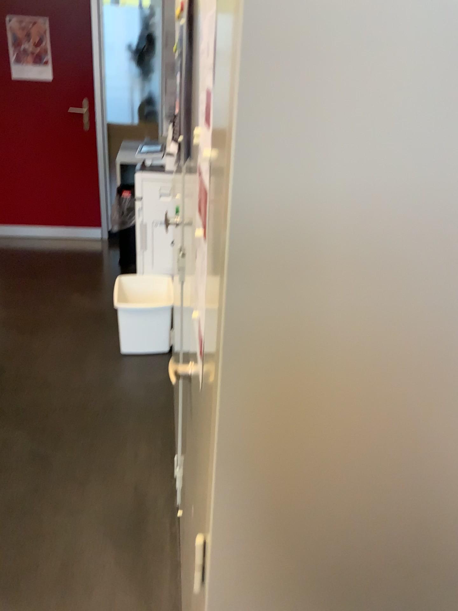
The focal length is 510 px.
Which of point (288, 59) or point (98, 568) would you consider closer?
point (288, 59)

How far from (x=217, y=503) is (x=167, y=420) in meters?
1.80

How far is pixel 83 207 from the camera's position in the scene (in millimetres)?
4391

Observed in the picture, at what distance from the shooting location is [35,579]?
156cm

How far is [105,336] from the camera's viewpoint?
2889 millimetres

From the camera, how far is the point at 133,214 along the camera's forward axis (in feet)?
12.6

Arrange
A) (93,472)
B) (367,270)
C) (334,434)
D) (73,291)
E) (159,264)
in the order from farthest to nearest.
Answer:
1. (73,291)
2. (159,264)
3. (93,472)
4. (334,434)
5. (367,270)

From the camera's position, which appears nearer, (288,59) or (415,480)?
(288,59)

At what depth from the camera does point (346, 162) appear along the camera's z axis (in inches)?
15.0

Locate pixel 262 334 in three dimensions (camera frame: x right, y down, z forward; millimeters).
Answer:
(30, 30, 436)

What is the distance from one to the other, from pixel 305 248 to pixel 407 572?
467mm

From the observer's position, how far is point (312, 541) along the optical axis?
1.88 ft

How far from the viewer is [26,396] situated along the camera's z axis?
7.75 ft

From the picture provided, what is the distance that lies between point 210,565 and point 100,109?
409 centimetres

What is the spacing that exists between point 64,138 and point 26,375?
7.74 feet

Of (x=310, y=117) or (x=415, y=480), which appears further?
(x=415, y=480)

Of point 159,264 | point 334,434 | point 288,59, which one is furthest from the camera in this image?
point 159,264

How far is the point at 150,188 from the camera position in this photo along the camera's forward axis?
129 inches

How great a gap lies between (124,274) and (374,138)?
3.33 meters

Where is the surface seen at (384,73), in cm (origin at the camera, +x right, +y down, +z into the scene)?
(11, -16, 35)

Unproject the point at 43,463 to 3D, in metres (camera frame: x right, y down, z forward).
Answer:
(-0.73, 0.65, 1.99)

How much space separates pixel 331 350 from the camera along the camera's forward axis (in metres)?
0.45

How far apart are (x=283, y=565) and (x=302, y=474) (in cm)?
17
